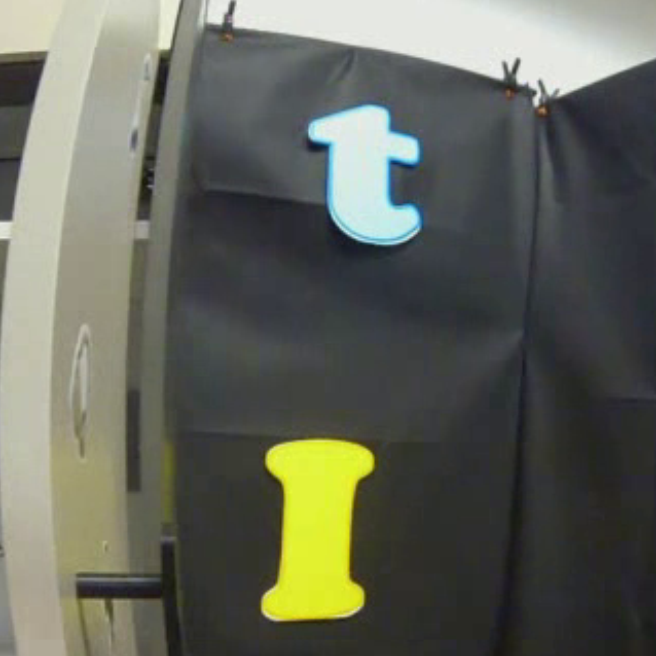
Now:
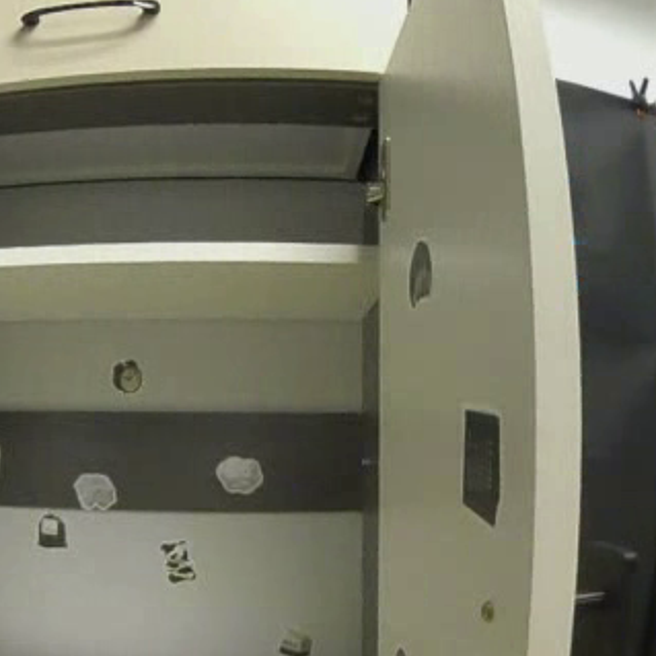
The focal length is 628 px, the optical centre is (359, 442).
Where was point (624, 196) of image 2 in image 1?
[482, 177]
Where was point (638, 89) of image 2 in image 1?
[510, 70]
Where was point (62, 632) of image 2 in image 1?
out of view
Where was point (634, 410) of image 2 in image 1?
[476, 394]
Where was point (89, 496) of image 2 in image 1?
out of view
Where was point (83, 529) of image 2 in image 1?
out of view
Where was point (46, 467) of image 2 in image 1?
out of view
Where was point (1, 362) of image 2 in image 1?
out of view
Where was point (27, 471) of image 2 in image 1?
out of view
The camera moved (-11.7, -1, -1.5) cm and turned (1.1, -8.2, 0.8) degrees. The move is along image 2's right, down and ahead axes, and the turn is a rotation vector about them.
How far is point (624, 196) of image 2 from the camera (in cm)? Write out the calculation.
Same point in image 1: (482, 177)
Lens distortion: too large to triangulate
Depth by eye ≈ 82.1 cm
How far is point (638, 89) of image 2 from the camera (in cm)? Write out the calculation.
Same point in image 1: (510, 70)
Lens distortion: too large to triangulate
Depth by eye ≈ 82.1 cm
